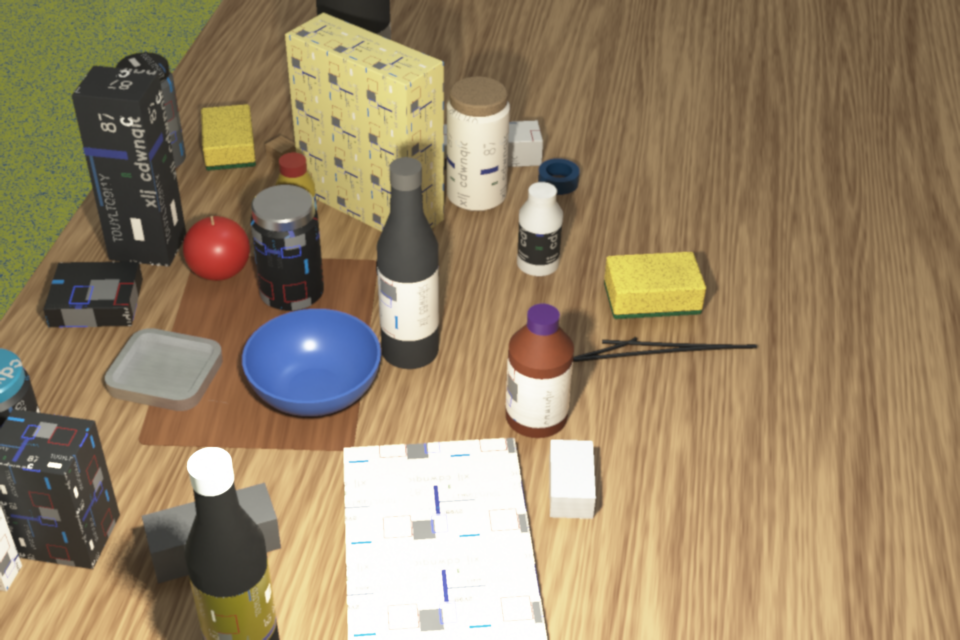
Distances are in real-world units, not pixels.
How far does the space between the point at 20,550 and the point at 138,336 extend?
0.909 ft

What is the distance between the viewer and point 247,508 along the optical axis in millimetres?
1100

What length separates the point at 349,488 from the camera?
1.147 m

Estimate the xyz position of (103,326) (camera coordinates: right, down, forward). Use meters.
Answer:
(-0.398, 0.007, 1.333)

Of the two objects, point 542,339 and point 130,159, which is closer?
point 542,339

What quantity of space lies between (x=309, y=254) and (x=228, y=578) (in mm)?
463

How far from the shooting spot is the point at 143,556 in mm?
1112

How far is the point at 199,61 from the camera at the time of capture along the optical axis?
5.720 feet

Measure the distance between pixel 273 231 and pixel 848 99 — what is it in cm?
84.6

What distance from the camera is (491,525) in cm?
111.8

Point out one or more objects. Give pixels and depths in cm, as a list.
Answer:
- tray [164,369]: 128.3 cm
- box [130,164]: 132.2 cm

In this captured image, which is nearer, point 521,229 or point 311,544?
point 311,544

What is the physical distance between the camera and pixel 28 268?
242.4cm

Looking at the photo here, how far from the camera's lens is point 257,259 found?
1.323 meters

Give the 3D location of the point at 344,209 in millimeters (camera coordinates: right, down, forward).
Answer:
(-160, -130, 1486)

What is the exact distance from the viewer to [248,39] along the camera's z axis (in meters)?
1.791

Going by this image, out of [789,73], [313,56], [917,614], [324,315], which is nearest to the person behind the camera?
[917,614]

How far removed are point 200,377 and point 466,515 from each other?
319 millimetres
